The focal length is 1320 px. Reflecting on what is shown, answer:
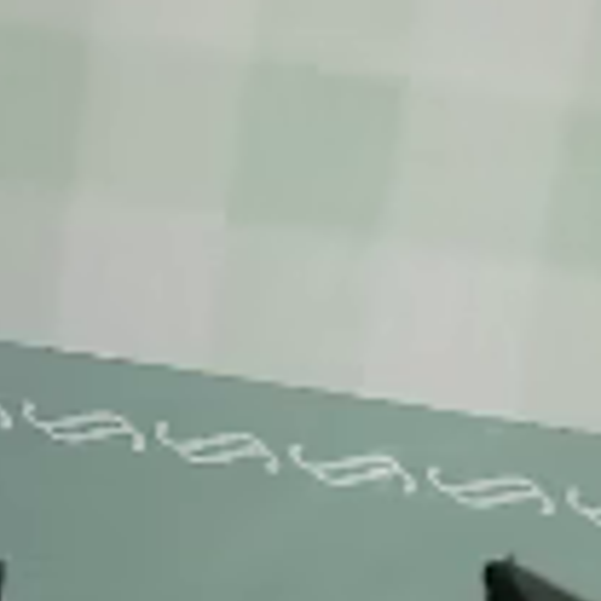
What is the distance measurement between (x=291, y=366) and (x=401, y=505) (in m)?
0.05

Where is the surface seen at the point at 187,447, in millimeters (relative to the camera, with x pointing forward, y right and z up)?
(347, -30, -39)

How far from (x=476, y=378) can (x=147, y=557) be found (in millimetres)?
99

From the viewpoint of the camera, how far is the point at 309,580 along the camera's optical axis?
1.140ft

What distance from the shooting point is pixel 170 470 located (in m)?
0.35

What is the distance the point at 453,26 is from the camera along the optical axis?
33.9 cm

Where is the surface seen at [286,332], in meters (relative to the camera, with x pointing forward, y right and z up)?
(0.345, -0.004, -0.008)

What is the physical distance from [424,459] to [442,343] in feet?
0.10

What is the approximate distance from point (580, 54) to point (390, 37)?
48 millimetres

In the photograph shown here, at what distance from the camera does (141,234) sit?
34.4cm

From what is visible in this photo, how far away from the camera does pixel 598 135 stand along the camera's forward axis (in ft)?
1.12

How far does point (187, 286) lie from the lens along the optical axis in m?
0.34

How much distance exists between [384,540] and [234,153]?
10.8 centimetres

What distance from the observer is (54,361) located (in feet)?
1.14

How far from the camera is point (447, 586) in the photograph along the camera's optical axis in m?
0.35

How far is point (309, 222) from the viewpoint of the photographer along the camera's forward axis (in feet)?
1.12

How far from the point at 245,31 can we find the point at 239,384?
0.09 meters

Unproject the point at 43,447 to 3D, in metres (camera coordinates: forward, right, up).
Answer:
(0.347, -0.068, -0.039)
